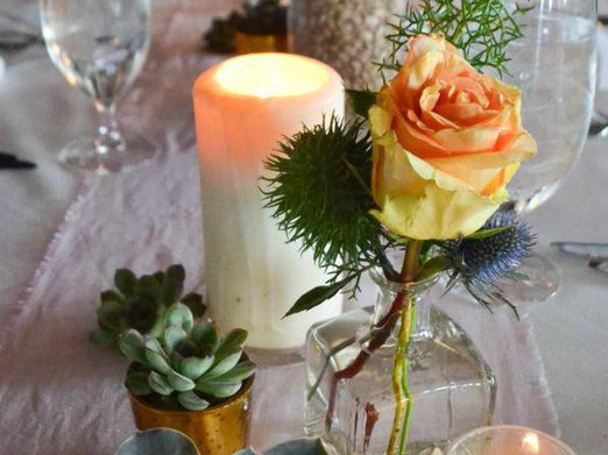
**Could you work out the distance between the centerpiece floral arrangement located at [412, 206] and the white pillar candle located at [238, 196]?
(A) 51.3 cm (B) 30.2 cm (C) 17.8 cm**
C

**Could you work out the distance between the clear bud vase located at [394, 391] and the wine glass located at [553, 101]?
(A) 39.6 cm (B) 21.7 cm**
B

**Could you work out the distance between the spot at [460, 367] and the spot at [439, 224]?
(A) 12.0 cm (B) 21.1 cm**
A

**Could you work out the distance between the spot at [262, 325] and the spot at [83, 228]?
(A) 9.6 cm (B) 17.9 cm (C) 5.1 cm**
B

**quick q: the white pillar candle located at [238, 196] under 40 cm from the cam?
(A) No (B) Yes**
A

